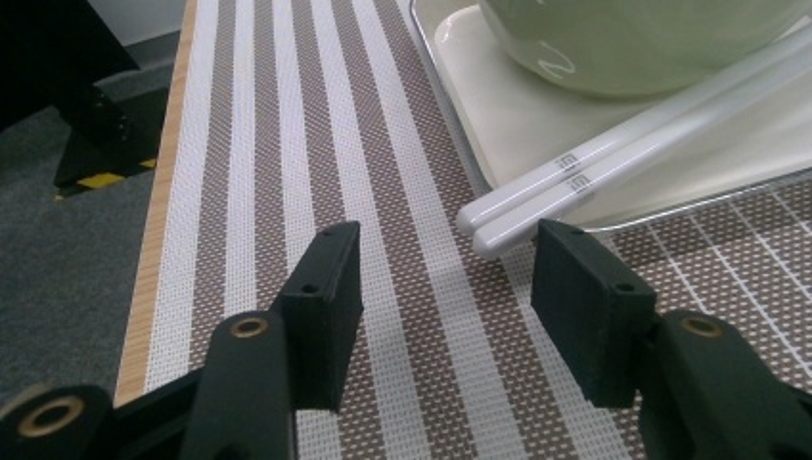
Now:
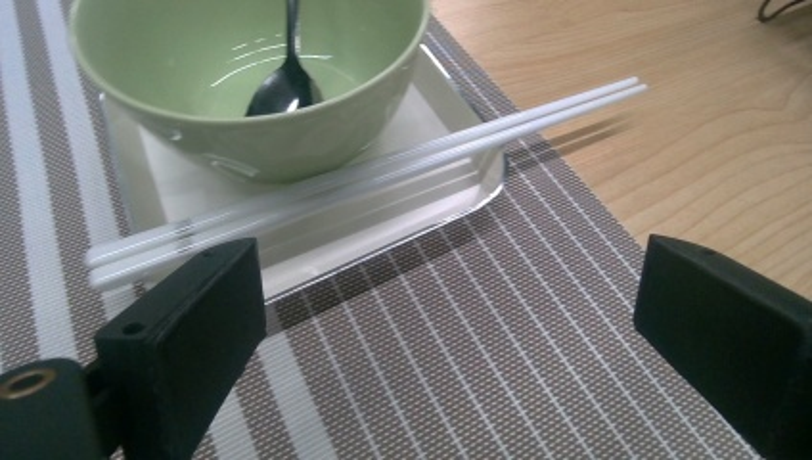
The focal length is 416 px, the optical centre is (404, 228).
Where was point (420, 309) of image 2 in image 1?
out of view
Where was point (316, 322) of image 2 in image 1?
[676, 266]
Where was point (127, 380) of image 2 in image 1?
on the gripper
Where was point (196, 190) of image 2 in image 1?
[503, 105]
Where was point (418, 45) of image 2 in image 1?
out of view
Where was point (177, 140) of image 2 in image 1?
out of view
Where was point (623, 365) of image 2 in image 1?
out of view
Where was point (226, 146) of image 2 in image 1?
out of view
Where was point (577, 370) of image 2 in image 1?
out of view
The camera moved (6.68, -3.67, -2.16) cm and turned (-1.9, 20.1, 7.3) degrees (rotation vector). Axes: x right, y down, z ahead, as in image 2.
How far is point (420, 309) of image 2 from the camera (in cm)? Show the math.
In image 1: out of view, so can't triangulate
Depth by eye ≈ 16.5 cm
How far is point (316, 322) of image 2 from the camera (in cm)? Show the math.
In image 1: (676, 266)
Lens distortion: small
Corrected for the turn = (676, 266) rotated by (1.9, -20.1, -7.3) degrees = (502, 226)
Disparity in x = 502 - 316 = 186 px
Pixels from centre = 502 - 404 = 98 px
Depth = (focal length · move right - pixels from centre · move ahead) / disparity = (416 · 6.68 - 98 · (-2.16)) / 186 = (2778.88 - (-211.68)) / 186 = 2990.56 / 186 = 16.1 cm
